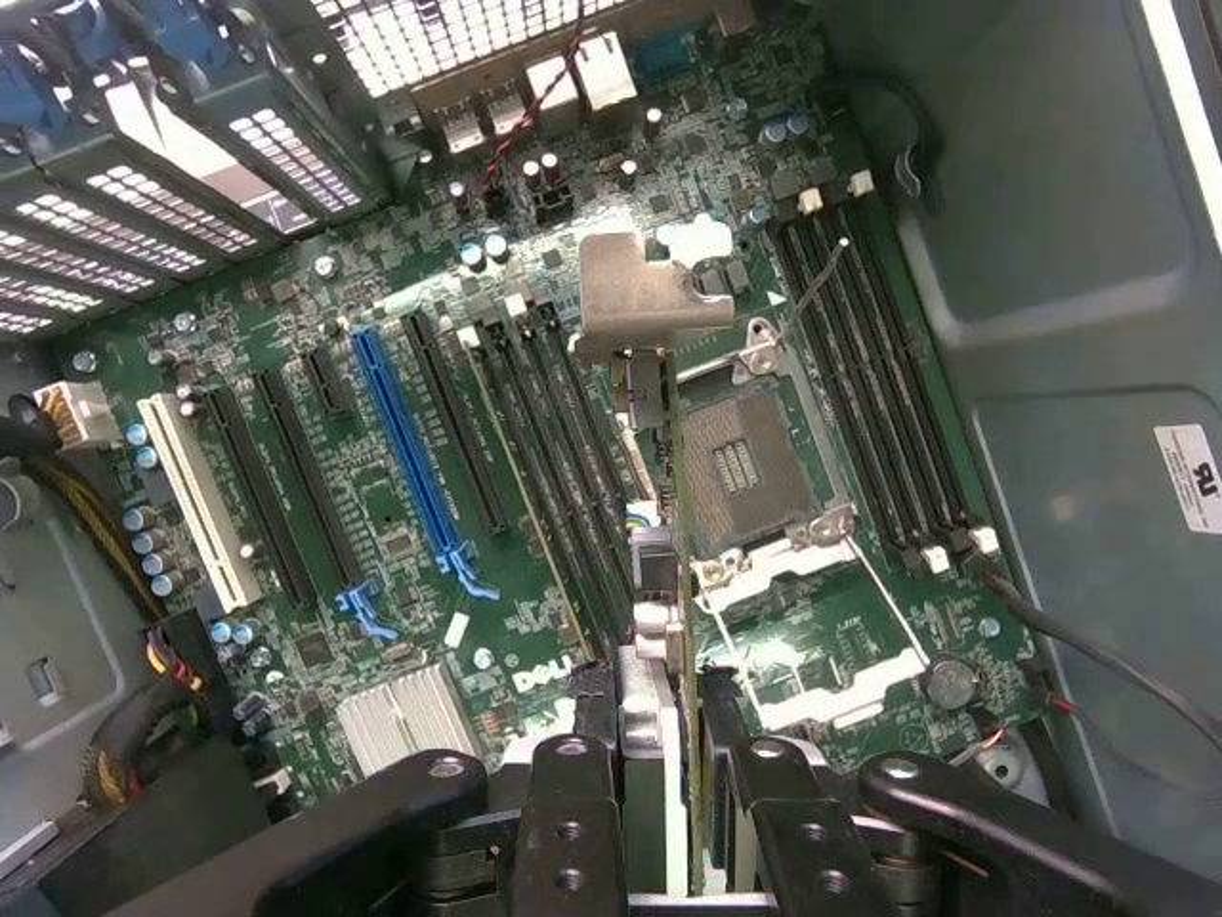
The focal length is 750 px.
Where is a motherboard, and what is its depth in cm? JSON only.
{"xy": [379, 472], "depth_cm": 29.4}
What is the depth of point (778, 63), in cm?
29.0
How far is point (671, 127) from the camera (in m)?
0.290
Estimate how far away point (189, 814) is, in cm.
24.1
